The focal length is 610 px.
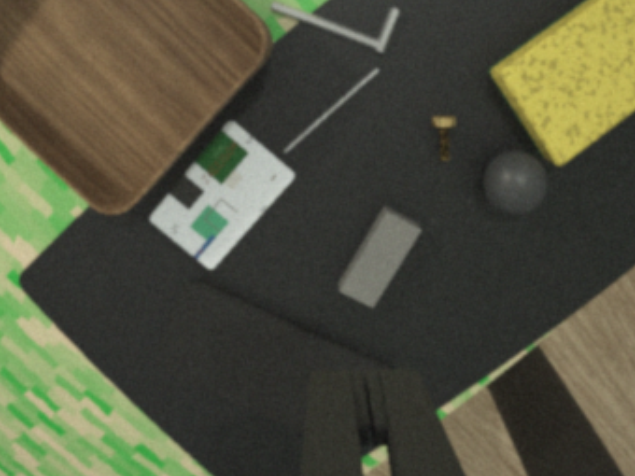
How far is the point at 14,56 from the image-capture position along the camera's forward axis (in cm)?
34.9

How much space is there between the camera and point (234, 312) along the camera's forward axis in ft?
1.313

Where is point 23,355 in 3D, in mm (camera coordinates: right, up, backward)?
(-225, -90, -422)

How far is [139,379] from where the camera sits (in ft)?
1.401

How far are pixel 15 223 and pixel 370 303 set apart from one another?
251mm

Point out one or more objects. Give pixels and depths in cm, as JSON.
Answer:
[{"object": "ball", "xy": [514, 182], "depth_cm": 34.2}, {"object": "tray", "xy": [96, 38], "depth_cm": 34.7}, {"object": "sponge", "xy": [587, 71], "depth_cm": 32.8}, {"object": "card", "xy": [221, 195], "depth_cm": 38.2}, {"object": "block", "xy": [380, 256], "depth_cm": 38.2}, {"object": "bolt", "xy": [443, 129], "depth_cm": 36.0}]

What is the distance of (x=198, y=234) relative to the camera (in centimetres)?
39.0

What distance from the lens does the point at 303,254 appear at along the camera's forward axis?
0.396 metres

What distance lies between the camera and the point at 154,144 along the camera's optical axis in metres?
0.369

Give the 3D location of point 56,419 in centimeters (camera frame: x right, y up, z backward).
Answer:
(-20.8, -14.5, -44.1)

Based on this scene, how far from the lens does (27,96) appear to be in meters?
0.357

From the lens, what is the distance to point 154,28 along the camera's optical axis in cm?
34.6
